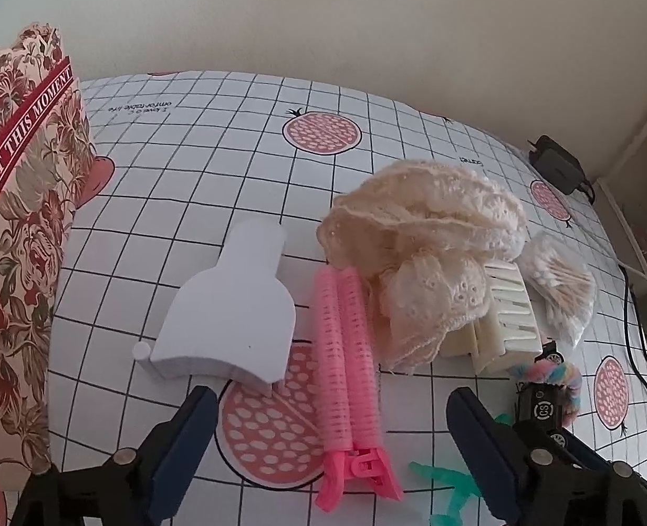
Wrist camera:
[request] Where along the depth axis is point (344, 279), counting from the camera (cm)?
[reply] 14.9 cm
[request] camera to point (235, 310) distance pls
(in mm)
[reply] 128 mm
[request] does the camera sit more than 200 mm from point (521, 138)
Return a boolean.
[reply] true
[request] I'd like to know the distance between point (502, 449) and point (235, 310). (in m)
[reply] 0.109 m
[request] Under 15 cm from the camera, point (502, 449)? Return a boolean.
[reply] true
